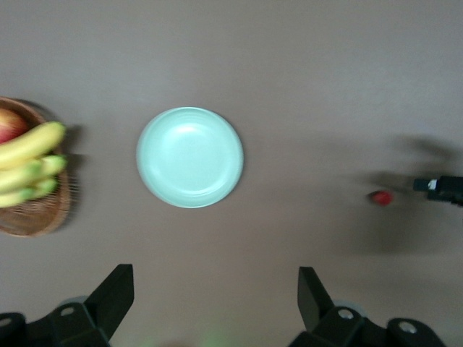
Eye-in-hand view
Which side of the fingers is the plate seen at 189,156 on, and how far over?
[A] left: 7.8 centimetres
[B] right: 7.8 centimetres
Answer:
A
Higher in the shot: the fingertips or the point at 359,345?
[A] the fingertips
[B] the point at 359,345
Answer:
A
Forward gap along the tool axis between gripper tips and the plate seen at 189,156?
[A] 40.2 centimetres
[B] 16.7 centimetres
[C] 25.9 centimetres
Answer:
A
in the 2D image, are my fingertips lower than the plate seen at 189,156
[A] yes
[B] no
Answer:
A
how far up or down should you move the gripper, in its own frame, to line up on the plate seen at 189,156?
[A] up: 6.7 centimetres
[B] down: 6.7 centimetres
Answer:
A
